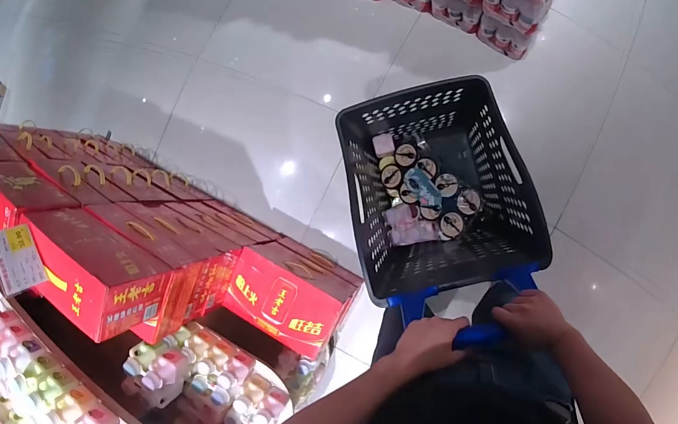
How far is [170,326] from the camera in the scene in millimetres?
826

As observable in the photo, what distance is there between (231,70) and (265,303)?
3.292 feet

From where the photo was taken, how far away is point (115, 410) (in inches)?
23.02

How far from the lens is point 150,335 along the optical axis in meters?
0.756

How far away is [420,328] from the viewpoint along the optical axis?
1.667 feet

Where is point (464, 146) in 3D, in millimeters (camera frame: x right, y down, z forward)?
(401, -219, 1182)

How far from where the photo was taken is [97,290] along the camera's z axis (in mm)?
555

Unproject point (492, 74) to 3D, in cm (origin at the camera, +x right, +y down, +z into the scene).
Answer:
(52.5, -50.0, 121.1)

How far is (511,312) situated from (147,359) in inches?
30.44

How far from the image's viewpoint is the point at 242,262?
3.527ft

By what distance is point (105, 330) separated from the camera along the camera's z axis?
1.876 ft

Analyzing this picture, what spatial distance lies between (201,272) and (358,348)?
0.746 m

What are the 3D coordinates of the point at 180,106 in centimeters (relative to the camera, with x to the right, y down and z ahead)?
(-72.0, -49.8, 159.8)

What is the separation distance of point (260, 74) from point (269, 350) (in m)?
1.129

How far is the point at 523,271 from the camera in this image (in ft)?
2.116

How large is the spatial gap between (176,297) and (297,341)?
1.328ft

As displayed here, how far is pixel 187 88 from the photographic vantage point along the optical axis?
151.6 centimetres
